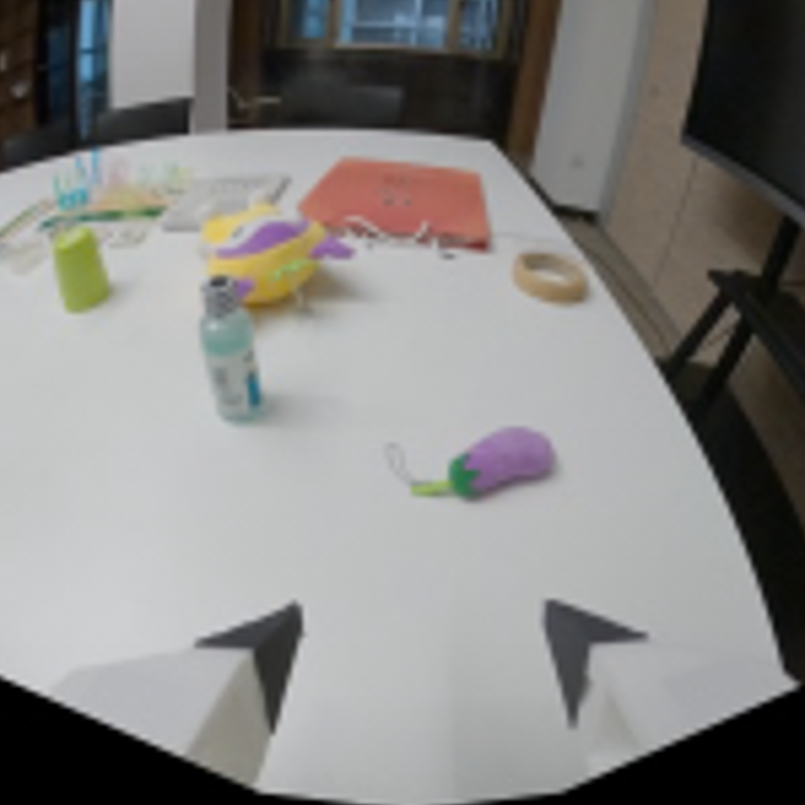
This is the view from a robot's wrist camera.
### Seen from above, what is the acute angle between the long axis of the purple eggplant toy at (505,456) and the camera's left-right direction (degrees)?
22 degrees

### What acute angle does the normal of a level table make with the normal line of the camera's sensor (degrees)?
46 degrees

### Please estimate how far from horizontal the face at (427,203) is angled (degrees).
1 degree

